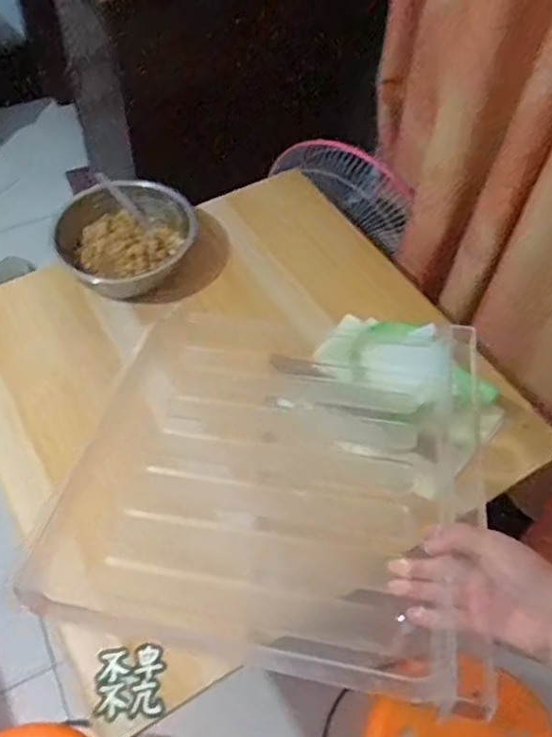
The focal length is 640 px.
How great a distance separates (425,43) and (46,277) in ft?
2.448

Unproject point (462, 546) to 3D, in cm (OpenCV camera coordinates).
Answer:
(13.6, 13.0, 47.6)

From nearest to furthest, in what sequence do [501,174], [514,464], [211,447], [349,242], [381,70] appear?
[211,447]
[514,464]
[501,174]
[349,242]
[381,70]

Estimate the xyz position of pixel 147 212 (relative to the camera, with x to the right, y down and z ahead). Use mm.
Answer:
(-218, -265, 1065)

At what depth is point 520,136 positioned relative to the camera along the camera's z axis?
889 millimetres

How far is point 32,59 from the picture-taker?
2.069 metres

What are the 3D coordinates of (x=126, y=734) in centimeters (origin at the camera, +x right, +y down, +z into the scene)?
(-16.1, 39.3, 69.1)

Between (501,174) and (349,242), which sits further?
(349,242)

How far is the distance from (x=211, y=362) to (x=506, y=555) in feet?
1.272

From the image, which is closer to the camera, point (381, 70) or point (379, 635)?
point (379, 635)

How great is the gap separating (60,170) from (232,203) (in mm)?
1202

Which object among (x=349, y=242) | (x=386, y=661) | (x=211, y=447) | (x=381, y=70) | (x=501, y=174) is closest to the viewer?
(x=386, y=661)

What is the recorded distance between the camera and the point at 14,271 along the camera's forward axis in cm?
164.6

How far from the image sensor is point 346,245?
1099mm

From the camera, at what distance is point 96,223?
1047 millimetres

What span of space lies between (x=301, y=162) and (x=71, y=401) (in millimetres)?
720

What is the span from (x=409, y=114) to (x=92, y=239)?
65.0 centimetres

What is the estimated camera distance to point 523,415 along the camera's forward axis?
90.5 centimetres

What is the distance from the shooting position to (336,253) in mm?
1103

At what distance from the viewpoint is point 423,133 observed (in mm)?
1183

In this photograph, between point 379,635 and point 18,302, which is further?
point 18,302

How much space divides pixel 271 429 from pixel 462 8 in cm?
69.7

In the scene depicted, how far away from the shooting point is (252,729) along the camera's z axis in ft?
3.767
